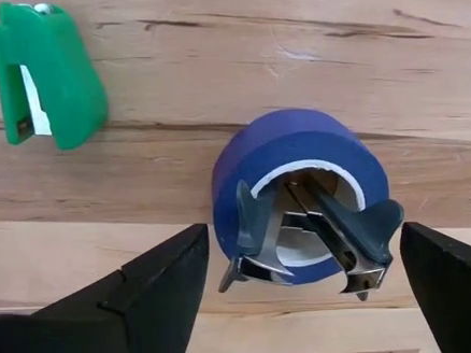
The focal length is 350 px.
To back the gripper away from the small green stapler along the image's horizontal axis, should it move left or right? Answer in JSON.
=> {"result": "right"}
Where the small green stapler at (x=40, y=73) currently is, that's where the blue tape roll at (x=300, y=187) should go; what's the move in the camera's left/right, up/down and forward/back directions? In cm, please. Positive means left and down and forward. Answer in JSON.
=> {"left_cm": 7.2, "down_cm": -3.2, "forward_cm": -2.2}
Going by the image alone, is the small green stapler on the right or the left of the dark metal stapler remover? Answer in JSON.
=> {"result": "left"}
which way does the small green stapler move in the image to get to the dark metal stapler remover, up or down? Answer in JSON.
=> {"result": "down"}
